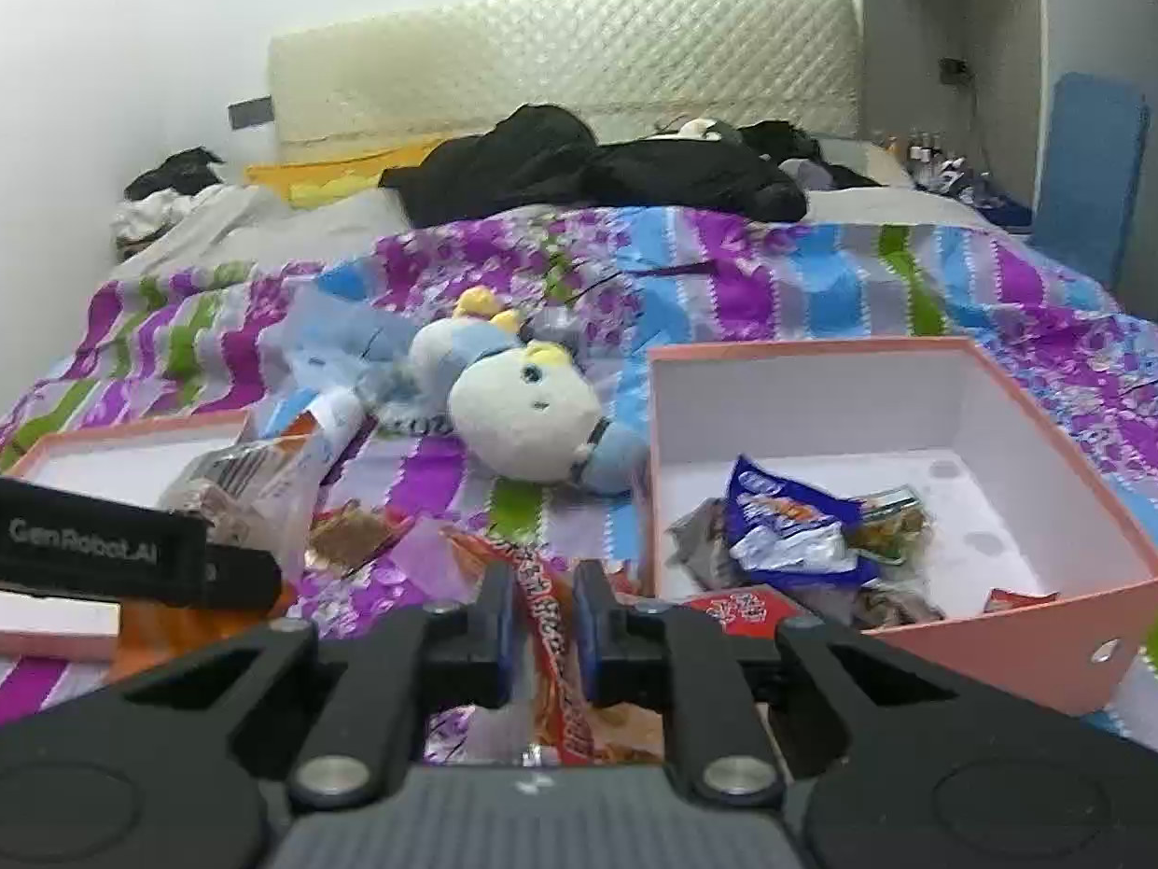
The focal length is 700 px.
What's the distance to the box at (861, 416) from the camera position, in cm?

59.1

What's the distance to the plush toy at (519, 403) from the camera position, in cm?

56.1

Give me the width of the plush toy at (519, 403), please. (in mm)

112

